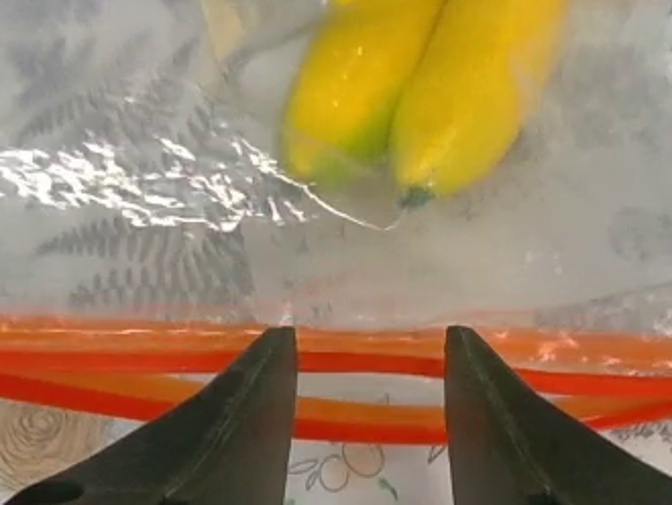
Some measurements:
1. Checking: how far is pixel column 45, row 235 from my camera right now? (Unit: cm)
Approx. 26.8 centimeters.
2. Q: distance between pixel column 324, row 82 and pixel column 92, row 94? (Unit: cm)
Approx. 9.7 centimeters.
3. Work out how far pixel column 381, row 94 is from pixel column 45, row 235. (Unit: cm)
Approx. 12.3 centimeters.
4. Where along the depth axis is pixel column 324, row 82, counting from the camera? (Unit: cm)
Approx. 23.1 centimeters.
5. For the log: distance between pixel column 47, row 129 and pixel column 449, row 322? (Unit: cm)
Approx. 15.3 centimeters.
6. Please tell me the depth of pixel column 92, row 94 as seen from the camera. (Unit: cm)
Approx. 28.3 centimeters.
